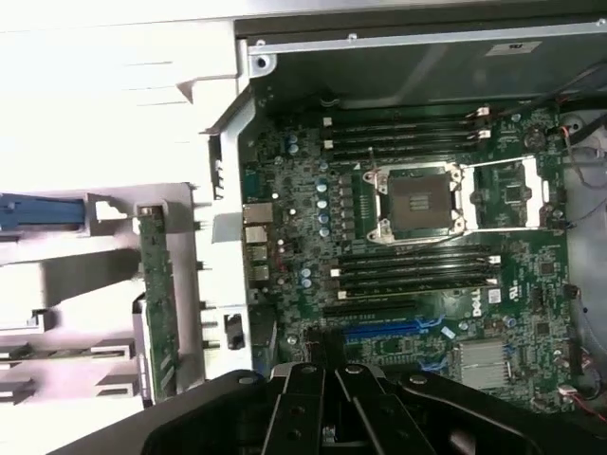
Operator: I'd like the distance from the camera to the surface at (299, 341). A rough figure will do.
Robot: 14 in
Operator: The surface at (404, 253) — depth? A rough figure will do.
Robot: 14 in
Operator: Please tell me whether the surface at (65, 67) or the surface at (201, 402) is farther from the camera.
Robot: the surface at (65, 67)
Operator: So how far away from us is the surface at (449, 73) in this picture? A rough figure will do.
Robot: 11 in
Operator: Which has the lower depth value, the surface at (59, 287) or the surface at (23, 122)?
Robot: the surface at (59, 287)
